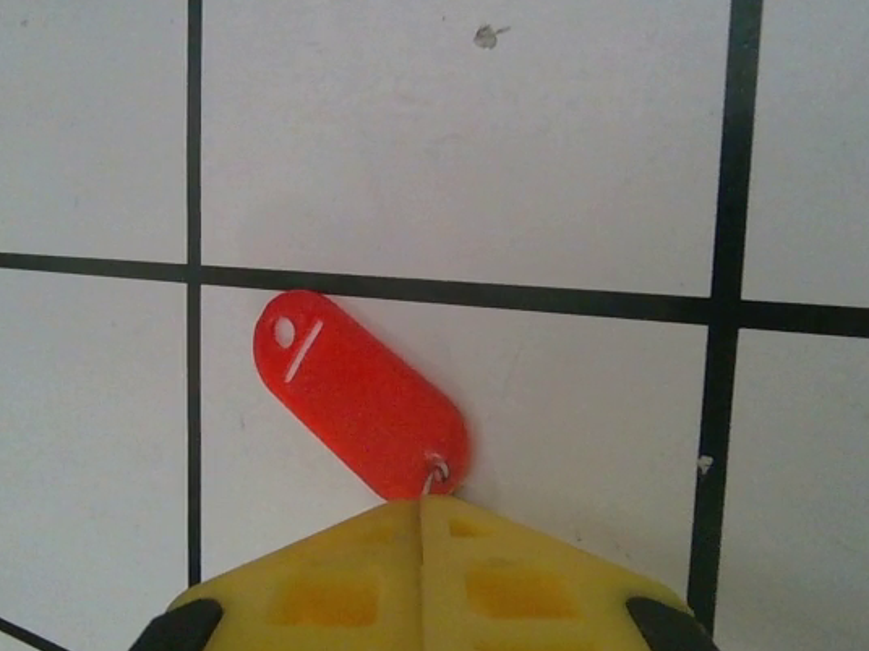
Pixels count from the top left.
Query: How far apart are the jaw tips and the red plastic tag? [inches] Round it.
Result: 1 inch.
